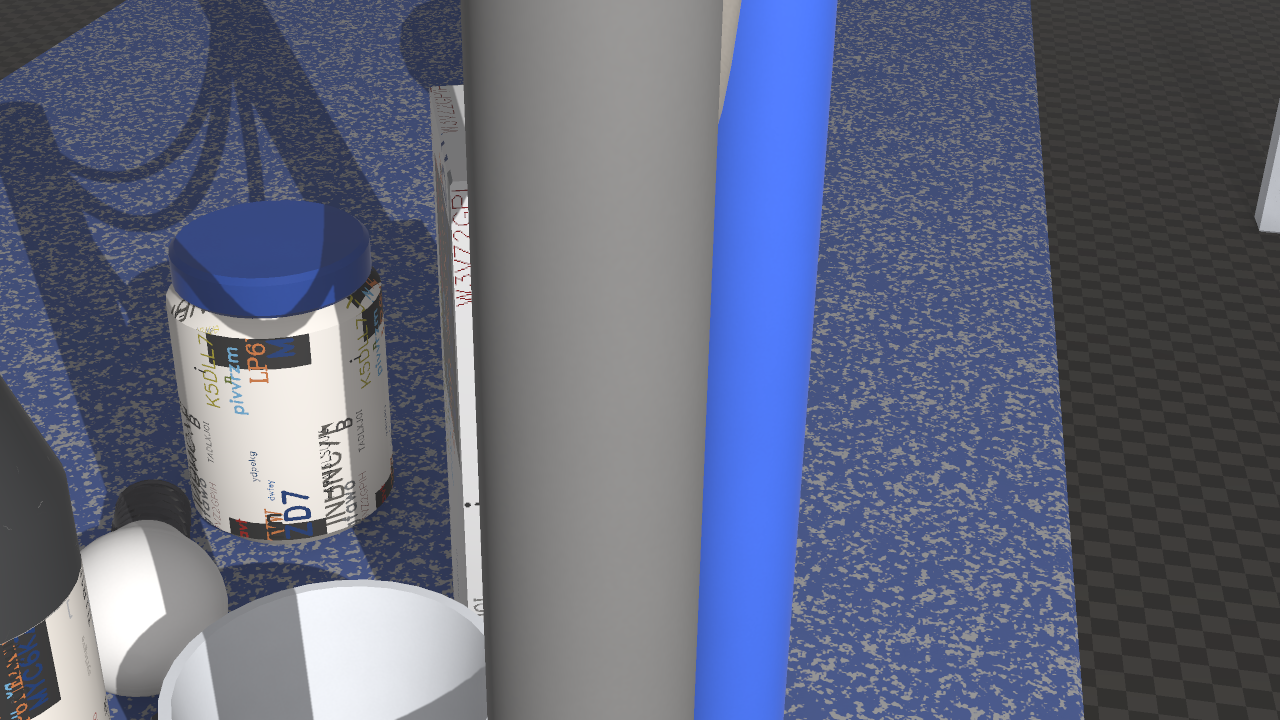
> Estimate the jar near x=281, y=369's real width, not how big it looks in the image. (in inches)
approximately 2.8 in
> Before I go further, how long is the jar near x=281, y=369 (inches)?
approximately 4.8 in
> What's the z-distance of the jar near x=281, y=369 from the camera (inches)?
approximately 21.9 in
